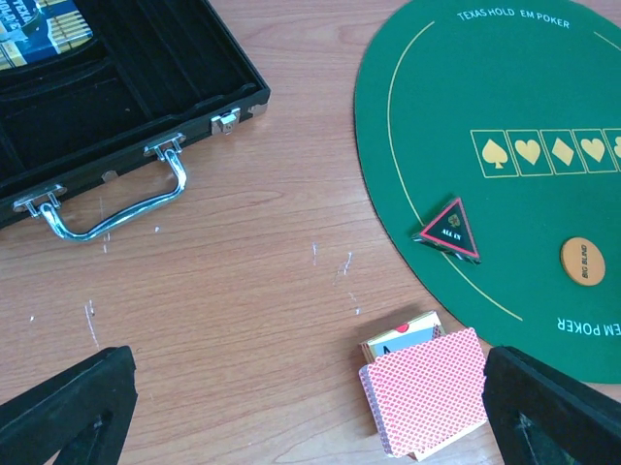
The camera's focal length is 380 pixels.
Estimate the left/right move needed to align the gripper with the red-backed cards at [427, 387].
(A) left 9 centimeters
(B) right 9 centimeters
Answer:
B
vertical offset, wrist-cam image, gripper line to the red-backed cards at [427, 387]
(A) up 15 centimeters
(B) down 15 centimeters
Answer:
B
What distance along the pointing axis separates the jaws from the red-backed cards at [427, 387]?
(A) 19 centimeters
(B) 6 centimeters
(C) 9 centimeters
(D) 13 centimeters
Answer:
D
